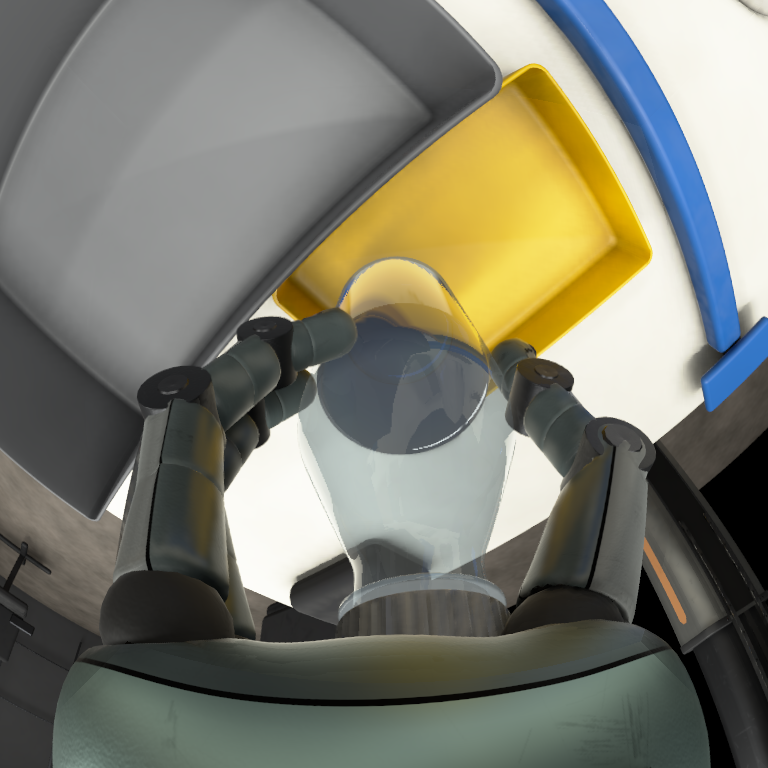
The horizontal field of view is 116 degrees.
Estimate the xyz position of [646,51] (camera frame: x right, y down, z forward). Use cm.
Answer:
(20.8, -26.3, 16.5)

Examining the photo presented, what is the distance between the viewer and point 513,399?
0.11 meters

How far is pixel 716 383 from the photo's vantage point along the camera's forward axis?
293mm

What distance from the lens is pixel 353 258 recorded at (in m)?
0.26

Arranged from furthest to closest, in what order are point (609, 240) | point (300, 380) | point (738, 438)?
point (738, 438) → point (609, 240) → point (300, 380)

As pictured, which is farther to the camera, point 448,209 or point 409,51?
point 448,209

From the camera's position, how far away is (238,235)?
0.792ft

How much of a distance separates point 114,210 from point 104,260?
0.04 metres

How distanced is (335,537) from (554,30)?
0.54 meters

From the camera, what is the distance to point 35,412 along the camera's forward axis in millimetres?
217

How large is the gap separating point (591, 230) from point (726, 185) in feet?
0.59

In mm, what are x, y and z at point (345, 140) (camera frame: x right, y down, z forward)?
(-25, -159, 212)

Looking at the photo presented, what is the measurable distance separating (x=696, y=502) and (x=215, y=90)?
3.208ft

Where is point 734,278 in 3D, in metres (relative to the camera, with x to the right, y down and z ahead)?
(0.374, -0.113, 0.273)

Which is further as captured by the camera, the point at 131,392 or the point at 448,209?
the point at 131,392

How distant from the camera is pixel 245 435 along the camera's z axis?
10.3 centimetres

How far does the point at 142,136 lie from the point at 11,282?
20.3 cm

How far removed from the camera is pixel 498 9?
161 mm

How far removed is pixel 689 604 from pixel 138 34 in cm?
97.5

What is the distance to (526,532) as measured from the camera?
174.0cm

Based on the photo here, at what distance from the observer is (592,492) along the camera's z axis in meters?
0.07

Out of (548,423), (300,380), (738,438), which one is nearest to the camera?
(548,423)
